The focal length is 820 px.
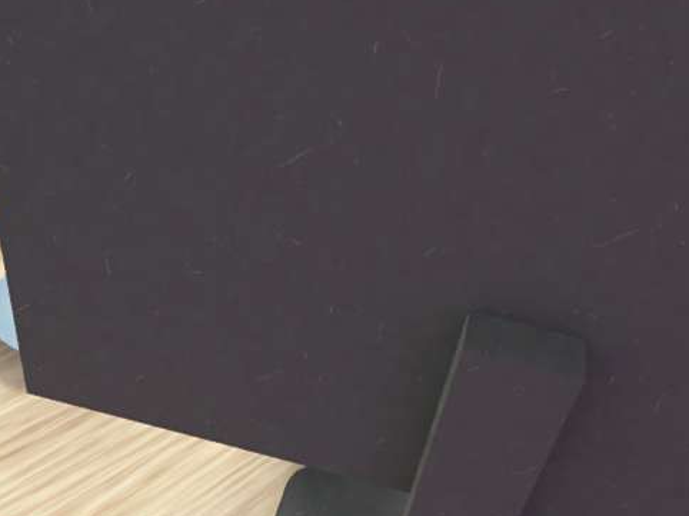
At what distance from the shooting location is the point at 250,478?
0.620 metres

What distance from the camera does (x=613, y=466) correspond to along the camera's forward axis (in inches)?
16.64

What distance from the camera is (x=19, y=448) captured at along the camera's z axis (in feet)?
2.020

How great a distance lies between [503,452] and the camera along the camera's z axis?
394 mm

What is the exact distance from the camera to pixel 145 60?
33.4 centimetres

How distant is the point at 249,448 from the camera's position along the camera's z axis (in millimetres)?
482

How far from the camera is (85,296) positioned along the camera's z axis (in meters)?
0.431
